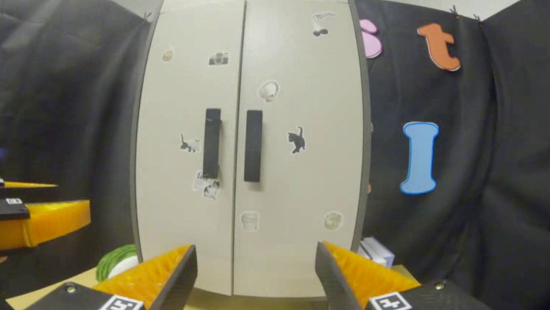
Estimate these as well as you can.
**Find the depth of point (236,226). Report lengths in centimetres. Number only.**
46.2

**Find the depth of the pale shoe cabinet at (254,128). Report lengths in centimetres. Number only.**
42.7

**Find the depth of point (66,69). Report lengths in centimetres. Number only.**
70.6

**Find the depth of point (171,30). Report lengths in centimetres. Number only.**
47.7

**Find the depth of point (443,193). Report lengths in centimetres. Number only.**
76.2

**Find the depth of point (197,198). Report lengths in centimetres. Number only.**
46.6

